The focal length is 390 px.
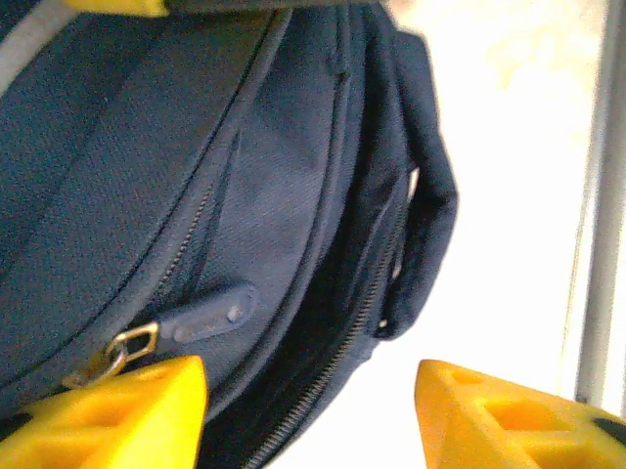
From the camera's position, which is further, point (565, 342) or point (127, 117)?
point (565, 342)

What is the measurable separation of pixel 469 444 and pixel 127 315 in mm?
68

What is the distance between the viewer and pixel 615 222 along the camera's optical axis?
0.244 metres

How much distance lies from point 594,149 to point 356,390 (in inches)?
8.73

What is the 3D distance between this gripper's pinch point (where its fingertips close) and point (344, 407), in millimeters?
105

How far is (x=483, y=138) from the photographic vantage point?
23.4cm

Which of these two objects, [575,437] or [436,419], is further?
[436,419]

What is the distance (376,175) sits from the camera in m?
0.130

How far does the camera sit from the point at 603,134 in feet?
0.842

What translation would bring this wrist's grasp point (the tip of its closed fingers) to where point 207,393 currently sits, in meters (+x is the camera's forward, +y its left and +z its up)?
(0.006, 0.026, -0.006)

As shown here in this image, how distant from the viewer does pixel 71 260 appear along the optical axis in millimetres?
78

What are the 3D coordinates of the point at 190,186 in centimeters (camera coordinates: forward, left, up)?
(8.5, 2.6, 1.1)

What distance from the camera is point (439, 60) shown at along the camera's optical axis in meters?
0.239

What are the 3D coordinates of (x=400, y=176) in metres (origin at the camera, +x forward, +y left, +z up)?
(0.130, -0.032, 0.021)

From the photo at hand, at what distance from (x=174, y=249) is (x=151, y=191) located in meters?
0.014

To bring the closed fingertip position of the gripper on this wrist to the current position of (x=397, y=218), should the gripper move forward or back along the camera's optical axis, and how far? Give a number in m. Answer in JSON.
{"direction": "forward", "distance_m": 0.035}

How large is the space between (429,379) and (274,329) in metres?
0.045

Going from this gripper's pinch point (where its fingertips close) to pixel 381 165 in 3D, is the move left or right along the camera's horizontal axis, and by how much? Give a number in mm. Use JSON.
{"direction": "right", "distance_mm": 25}

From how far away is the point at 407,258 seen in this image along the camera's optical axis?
144 mm

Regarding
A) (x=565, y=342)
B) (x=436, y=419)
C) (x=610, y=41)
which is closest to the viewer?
(x=436, y=419)

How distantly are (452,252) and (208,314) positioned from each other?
0.159 m

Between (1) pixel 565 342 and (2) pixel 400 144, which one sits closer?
(2) pixel 400 144

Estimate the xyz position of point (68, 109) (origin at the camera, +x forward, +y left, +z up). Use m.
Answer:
(0.087, 0.054, 0.029)

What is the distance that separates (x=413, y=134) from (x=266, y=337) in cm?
9.5

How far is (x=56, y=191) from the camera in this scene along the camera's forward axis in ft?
0.270

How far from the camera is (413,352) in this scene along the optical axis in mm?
198

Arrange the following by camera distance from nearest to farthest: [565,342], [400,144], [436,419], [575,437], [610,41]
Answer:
1. [575,437]
2. [436,419]
3. [400,144]
4. [565,342]
5. [610,41]
